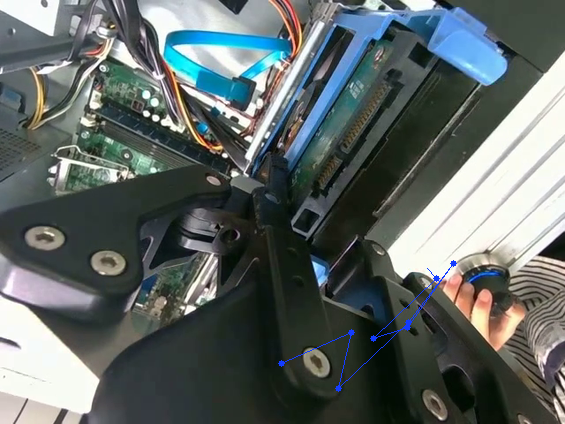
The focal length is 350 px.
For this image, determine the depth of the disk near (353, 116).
0.12 m
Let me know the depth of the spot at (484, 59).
0.10 m
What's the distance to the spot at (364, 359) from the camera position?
0.08 m
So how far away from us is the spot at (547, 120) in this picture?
0.35 m
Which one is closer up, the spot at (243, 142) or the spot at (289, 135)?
the spot at (289, 135)
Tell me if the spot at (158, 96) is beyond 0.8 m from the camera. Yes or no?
no
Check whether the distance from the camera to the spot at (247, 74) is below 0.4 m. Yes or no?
yes
